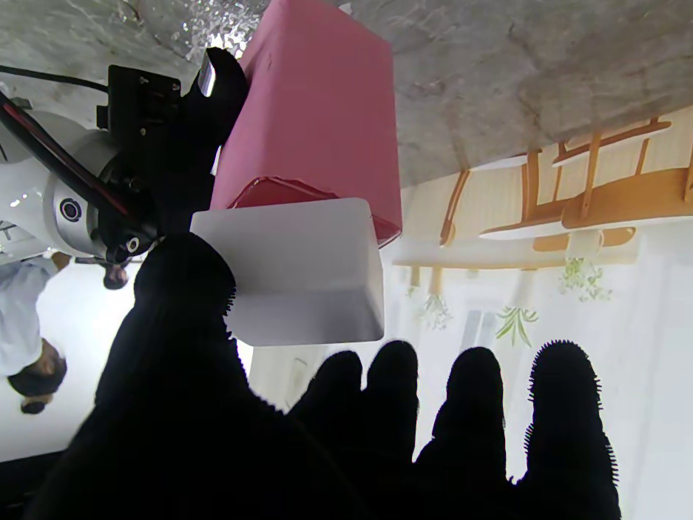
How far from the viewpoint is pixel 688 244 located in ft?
1.196

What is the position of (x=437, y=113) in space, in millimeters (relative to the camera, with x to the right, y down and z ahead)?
(108, -172, 473)

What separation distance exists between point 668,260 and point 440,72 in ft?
0.942

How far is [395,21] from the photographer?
306mm

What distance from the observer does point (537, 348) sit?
19.13 inches

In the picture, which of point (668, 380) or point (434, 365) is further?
point (434, 365)

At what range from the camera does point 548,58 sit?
1.118ft

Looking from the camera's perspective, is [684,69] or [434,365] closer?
[684,69]

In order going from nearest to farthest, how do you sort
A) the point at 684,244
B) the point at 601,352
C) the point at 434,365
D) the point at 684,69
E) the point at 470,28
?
the point at 470,28 → the point at 684,69 → the point at 684,244 → the point at 601,352 → the point at 434,365

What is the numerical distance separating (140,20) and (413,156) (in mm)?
417

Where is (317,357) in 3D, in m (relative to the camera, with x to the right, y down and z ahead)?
(-0.072, 0.251, 1.042)

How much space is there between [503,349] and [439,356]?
148 mm

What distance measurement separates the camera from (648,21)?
28.2 centimetres

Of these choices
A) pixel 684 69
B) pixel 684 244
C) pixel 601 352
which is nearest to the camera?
pixel 684 69

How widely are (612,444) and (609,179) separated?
29.7 centimetres

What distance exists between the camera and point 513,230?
23.32 inches

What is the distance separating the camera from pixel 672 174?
0.399 metres

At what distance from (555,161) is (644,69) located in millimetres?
217

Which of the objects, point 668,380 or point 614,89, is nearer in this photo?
point 668,380

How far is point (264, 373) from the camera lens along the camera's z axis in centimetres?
127.6

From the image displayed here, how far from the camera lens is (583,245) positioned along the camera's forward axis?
471mm

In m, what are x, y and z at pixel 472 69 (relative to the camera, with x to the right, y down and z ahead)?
(0.117, -0.175, 0.369)

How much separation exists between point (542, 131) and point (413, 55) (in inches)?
9.59
